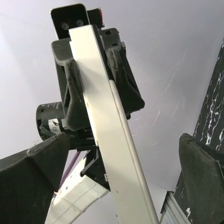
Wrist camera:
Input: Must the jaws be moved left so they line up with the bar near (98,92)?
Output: Yes
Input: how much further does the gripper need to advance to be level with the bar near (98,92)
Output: 1.5cm
